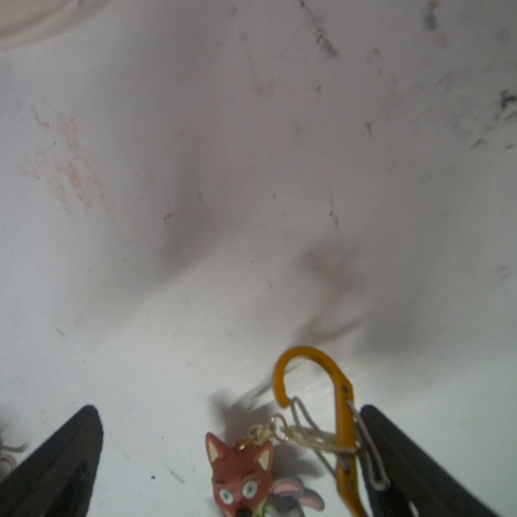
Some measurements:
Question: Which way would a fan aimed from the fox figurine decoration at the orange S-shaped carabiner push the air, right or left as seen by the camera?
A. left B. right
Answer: B.

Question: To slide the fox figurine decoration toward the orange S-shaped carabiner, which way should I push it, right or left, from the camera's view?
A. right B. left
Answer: A.

